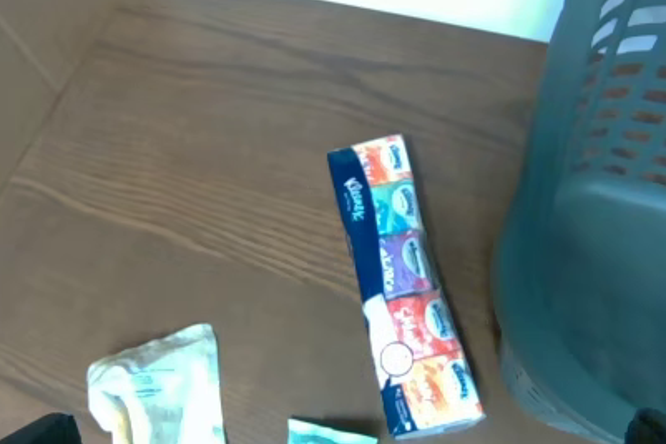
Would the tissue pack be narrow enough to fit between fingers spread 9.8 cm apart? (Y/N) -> Y.
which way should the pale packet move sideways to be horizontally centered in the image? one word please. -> Right.
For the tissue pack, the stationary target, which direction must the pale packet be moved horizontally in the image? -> Right.
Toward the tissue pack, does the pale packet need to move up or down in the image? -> Up.
